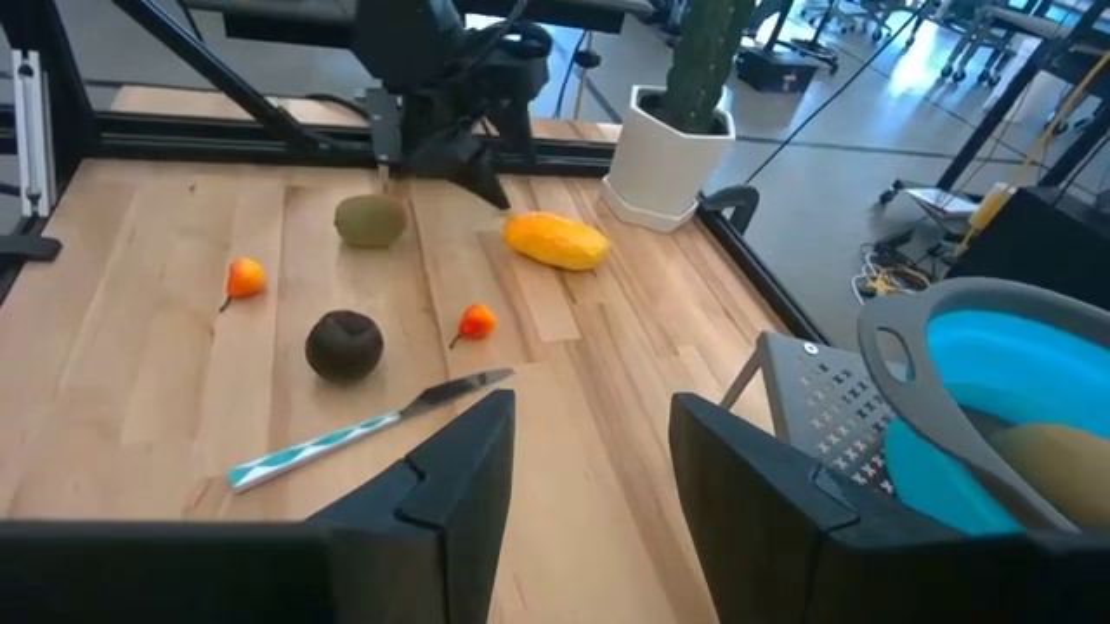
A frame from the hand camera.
(1) Measure the width of the olive-brown oval fruit at pixel 344,345 from the image. Give it in metres.
Solution: 0.056
(2) Distance of the blue bowl from the lens in metres?
Solution: 0.315
(3) How far apart, point to point, are the slim knife at pixel 252,474 and the olive-brown oval fruit at pixel 344,345 in metres?
Solution: 0.107
